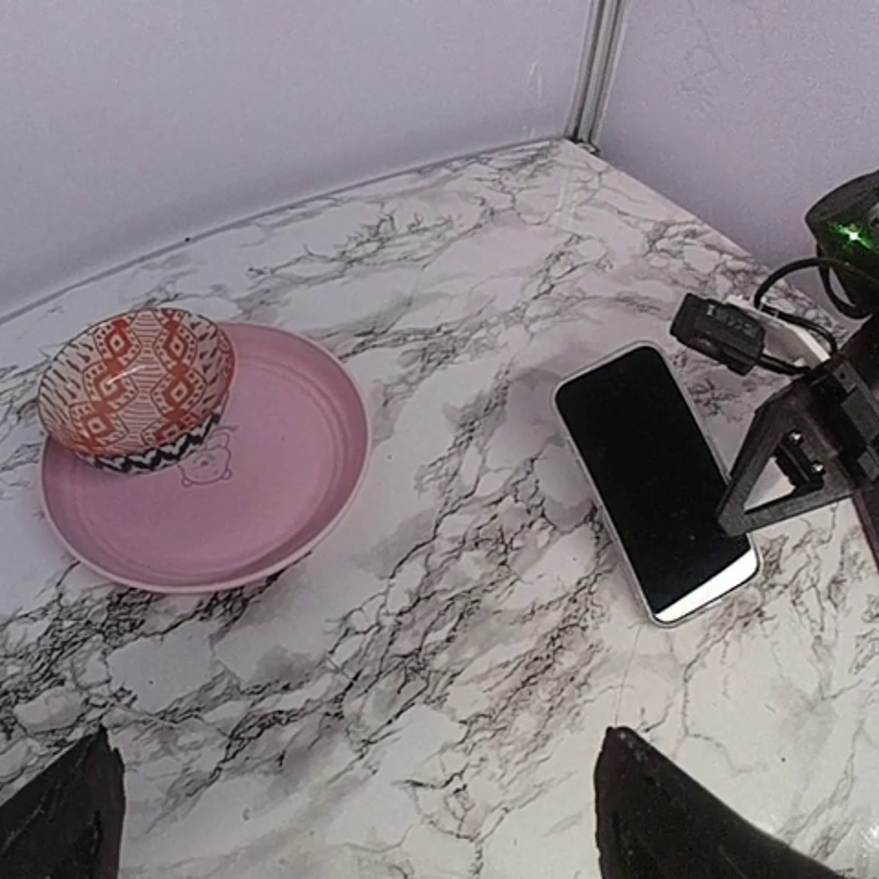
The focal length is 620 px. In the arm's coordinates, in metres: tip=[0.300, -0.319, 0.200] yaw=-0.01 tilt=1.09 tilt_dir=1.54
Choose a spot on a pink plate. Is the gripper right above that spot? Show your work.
Pink plate: at (244, 508)
Going straight down, the gripper lands at: (346, 831)
Gap right in the image ~ -0.058 m
Gap up in the image ~ 0.172 m
Image right, in the arm's axes = (cos(yaw), sin(yaw)) = (cos(-0.01), sin(-0.01)) = (1.000, -0.010)
Image up, in the arm's axes = (-sin(yaw), cos(yaw)) = (0.010, 1.000)
Move = gap right * image right + gap up * image up = -0.058 * (1.000, -0.010) + 0.172 * (0.010, 1.000) = (-0.056, 0.173) m
Goal = tip + move = (0.300, -0.319) + (-0.056, 0.173) = (0.244, -0.146) m
Distance to move = sqrt((-0.056)**2 + 0.173**2) = 0.182 m
Lined up (within 0.02 m)? 0.182 >= 0.02, so no
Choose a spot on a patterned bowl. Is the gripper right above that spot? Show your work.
Patterned bowl: at (134, 392)
Going straight down, the gripper lands at: (346, 831)
Gap right in the image ~ -0.137 m
Gap up in the image ~ 0.250 m
Image right, in the arm's axes = (cos(yaw), sin(yaw)) = (cos(-0.01), sin(-0.01)) = (1.000, -0.010)
Image up, in the arm's axes = (-sin(yaw), cos(yaw)) = (0.010, 1.000)
Move = gap right * image right + gap up * image up = -0.137 * (1.000, -0.010) + 0.250 * (0.010, 1.000) = (-0.135, 0.251) m
Goal = tip + move = (0.300, -0.319) + (-0.135, 0.251) = (0.165, -0.068) m
Distance to move = sqrt((-0.135)**2 + 0.251**2) = 0.285 m
Lined up (within 0.02 m)? 0.285 >= 0.02, so no
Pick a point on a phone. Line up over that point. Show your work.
Phone: at (656, 475)
Going straight down, the gripper lands at: (346, 831)
Gap right in the image ~ 0.175 m
Gap up in the image ~ 0.172 m
Image right, in the arm's axes = (cos(yaw), sin(yaw)) = (cos(-0.01), sin(-0.01)) = (1.000, -0.010)
Image up, in the arm's axes = (-sin(yaw), cos(yaw)) = (0.010, 1.000)
Move = gap right * image right + gap up * image up = 0.175 * (1.000, -0.010) + 0.172 * (0.010, 1.000) = (0.177, 0.170) m
Goal = tip + move = (0.300, -0.319) + (0.177, 0.170) = (0.477, -0.149) m
Distance to move = sqrt(0.177**2 + 0.170**2) = 0.245 m
Lined up to begin with (within 0.02 m)? 0.245 >= 0.02, so no
